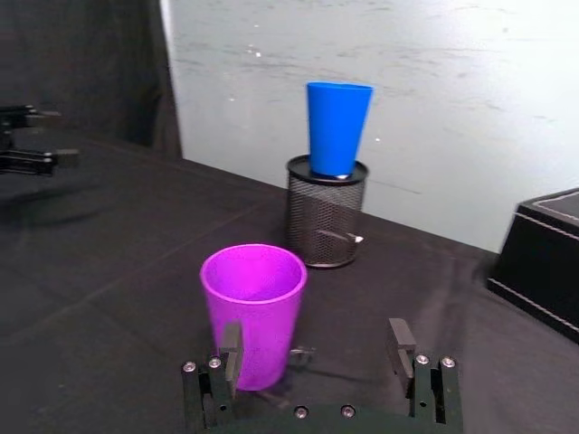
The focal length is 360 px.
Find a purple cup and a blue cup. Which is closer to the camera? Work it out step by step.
Purple cup: at (254, 282), depth ~ 25.8 cm
Blue cup: at (336, 106), depth ~ 31.3 cm
Depths: 25.8 < 31.3
Closer: purple cup
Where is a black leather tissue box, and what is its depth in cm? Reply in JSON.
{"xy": [536, 271], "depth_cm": 31.3}
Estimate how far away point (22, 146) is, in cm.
70.1
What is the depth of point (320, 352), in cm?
27.2
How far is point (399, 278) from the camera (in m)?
0.367
